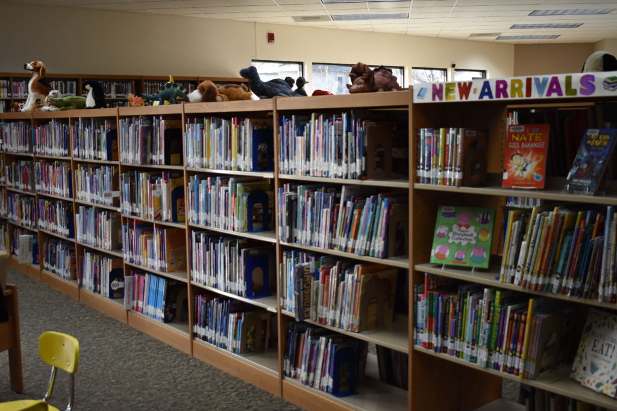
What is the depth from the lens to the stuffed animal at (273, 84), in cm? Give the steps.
Edge pixels: (241, 76), (300, 95)
Actual size across the view ~ 37.8 cm
Size in the image = sqrt((300 - 241)**2 + (95 - 76)**2) = 62 px
Focal length ~ 630 px
Distance from the camera = focal length * actual size / size in the image = 630 * 37.8 / 62 = 384.1 cm
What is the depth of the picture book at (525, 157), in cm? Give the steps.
Edge pixels: (528, 124), (522, 188)
Actual size across the view ~ 25.3 cm
Size in the image = sqrt((528 - 522)**2 + (188 - 124)**2) = 64 px
Distance from the camera = focal length * actual size / size in the image = 630 * 25.3 / 64 = 249.0 cm
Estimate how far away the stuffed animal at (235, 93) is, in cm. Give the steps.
Edge pixels: (217, 93), (253, 93)
Actual size across the view ~ 25.5 cm
Size in the image = 253 - 217 = 36 px
Distance from the camera = focal length * actual size / size in the image = 630 * 25.5 / 36 = 446.2 cm
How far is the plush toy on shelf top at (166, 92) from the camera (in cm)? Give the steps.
Edge pixels: (141, 97), (188, 100)
Actual size across the view ~ 37.0 cm
Size in the image = sqrt((188 - 141)**2 + (100 - 97)**2) = 47 px
Distance from the camera = focal length * actual size / size in the image = 630 * 37.0 / 47 = 496.0 cm
